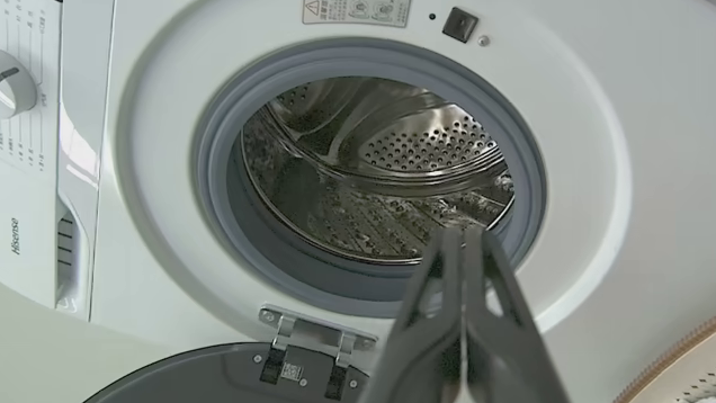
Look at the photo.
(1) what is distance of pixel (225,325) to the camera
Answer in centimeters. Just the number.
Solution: 68.0
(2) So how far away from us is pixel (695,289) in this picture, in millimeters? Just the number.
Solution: 538
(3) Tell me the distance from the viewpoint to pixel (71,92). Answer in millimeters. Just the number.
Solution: 517
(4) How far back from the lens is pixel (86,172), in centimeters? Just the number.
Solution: 57.0
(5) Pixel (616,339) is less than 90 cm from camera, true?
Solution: yes
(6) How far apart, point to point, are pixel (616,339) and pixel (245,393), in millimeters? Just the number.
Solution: 420
